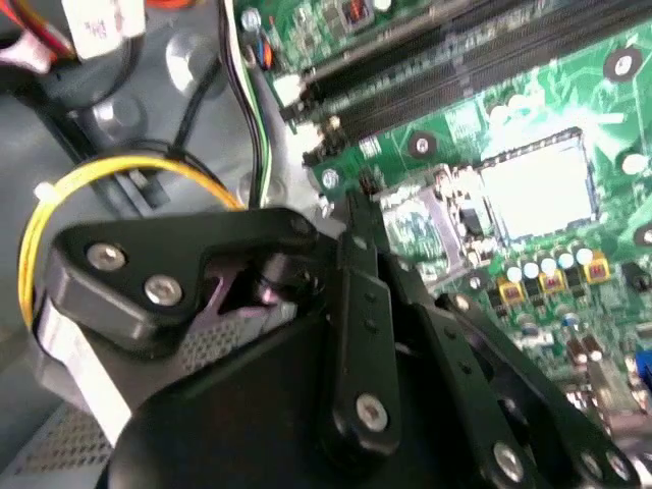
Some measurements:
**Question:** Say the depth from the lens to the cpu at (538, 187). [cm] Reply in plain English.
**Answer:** The photo places the cpu at (538, 187) at a depth of 16.6 cm.

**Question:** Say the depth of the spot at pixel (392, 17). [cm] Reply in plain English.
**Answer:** The photo places the spot at pixel (392, 17) at a depth of 14.7 cm.

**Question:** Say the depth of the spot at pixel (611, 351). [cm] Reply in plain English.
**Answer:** The photo places the spot at pixel (611, 351) at a depth of 20.6 cm.

